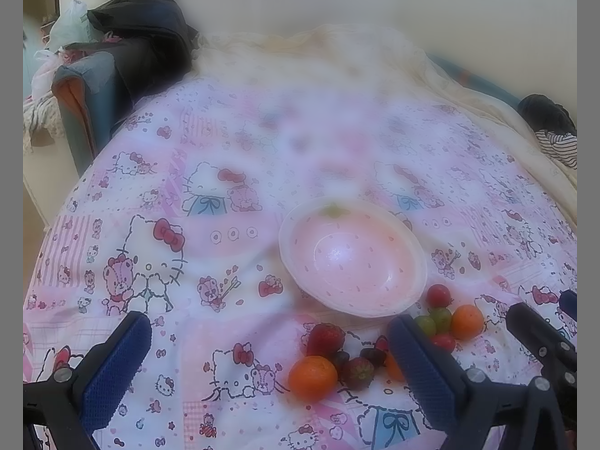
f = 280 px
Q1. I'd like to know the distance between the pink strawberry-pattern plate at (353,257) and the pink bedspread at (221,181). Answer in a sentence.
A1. The pink strawberry-pattern plate at (353,257) and the pink bedspread at (221,181) sit about 225 millimetres from each other.

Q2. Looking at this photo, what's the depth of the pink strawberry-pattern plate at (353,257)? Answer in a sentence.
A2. The scene depth at the pink strawberry-pattern plate at (353,257) is 366 millimetres.

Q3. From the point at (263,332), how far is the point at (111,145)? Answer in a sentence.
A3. The distance from the point at (263,332) to the point at (111,145) is 369 millimetres.

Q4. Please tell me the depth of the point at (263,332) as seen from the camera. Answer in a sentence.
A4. The point at (263,332) lies at roughly 254 millimetres from the camera.

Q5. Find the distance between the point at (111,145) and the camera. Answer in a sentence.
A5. Seen from the camera, the point at (111,145) lies at a depth of 359 millimetres.

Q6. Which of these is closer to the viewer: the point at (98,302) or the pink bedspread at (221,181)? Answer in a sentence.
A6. Between the point at (98,302) and the pink bedspread at (221,181), the lens is nearest to the point at (98,302).

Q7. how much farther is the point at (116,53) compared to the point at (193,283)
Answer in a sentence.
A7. The range offset of the point at (116,53) beyond the point at (193,283) is 157 millimetres.

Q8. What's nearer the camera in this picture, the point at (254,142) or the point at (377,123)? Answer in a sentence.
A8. Of the two, the point at (254,142) and the point at (377,123), the one nearest the camera is the point at (254,142).

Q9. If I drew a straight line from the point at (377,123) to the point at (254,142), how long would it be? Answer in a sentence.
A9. The straight-line distance between the point at (377,123) and the point at (254,142) is 332 millimetres.

